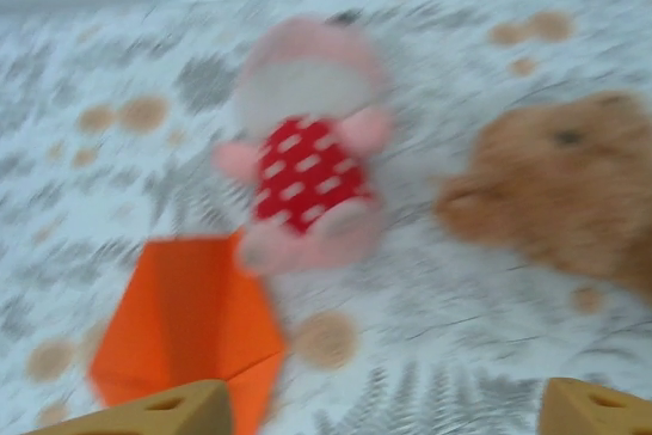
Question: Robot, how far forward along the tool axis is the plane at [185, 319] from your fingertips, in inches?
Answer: 7.0 in

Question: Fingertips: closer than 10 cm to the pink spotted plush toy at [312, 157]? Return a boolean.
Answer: false

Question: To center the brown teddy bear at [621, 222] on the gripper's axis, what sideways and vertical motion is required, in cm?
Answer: right by 13.1 cm, then down by 3.7 cm

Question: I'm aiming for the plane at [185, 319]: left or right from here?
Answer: left

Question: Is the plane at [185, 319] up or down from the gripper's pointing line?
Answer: down

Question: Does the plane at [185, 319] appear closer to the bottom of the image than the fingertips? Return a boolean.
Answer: false

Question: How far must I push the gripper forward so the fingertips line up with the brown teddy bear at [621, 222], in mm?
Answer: 166 mm

